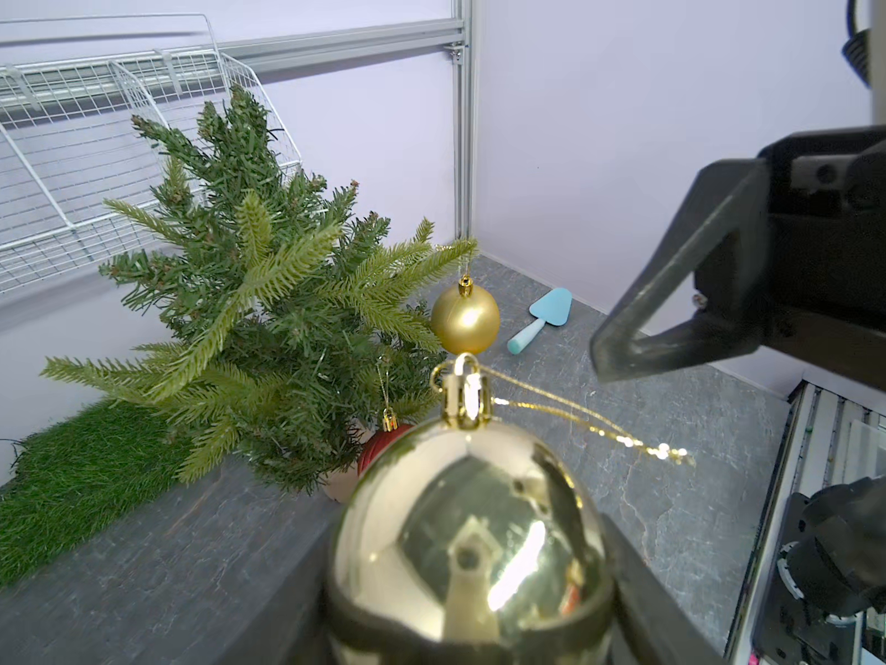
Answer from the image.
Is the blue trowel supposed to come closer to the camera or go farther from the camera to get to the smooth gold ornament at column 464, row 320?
Closer
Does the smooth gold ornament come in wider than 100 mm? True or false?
False
